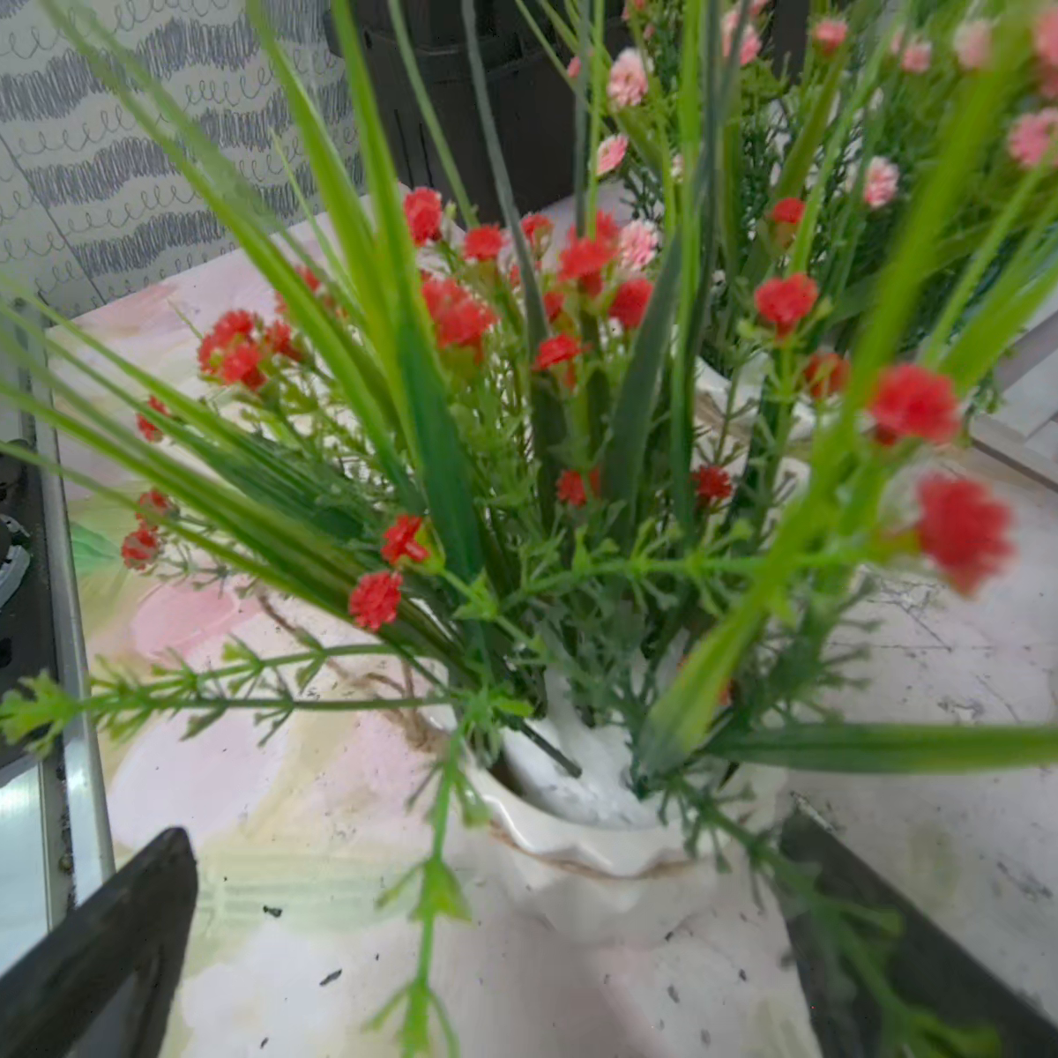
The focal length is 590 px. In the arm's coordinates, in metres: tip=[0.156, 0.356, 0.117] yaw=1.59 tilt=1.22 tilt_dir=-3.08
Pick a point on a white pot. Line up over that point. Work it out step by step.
White pot: pixel (592, 824)
Going straight down, the gripper lands at: (522, 970)
Offset right in the picture ≈ 0.020 m
Offset up in the picture ≈ 0.013 m
Picture right, in the arm's axes = (cos(yaw), sin(yaw)) = (cos(1.59), sin(1.59)) = (-0.019, 1.000)
Picture up, in the arm's axes = (-sin(yaw), cos(yaw)) = (-1.000, -0.019)
Move = offset right * picture right + offset up * picture up = 0.020 * (-0.019, 1.000) + 0.013 * (-1.000, -0.019) = (-0.013, 0.020) m
New position = tip + move = (0.156, 0.356) + (-0.013, 0.020) = (0.143, 0.376) m
Length of the move = sqrt((-0.013)^2 + 0.020^2) = 0.024 m
Lined up before the move (within 0.02 m)? 0.024 >= 0.02, so no
